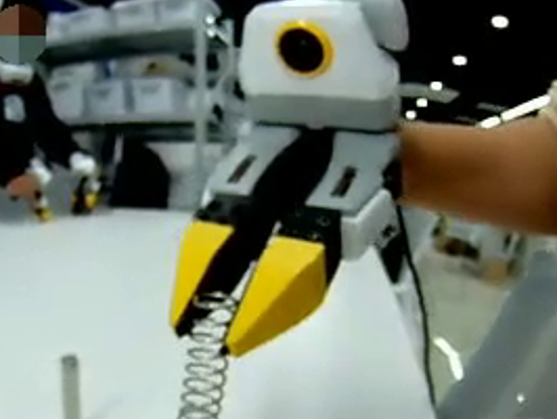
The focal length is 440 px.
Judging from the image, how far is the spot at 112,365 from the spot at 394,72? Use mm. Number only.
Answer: 322
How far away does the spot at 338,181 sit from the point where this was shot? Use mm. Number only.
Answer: 192
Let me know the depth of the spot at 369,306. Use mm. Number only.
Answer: 639
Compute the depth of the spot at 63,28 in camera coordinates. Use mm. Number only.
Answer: 2530
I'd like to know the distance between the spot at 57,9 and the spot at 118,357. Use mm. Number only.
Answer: 3534
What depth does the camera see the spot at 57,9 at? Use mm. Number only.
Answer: 3016
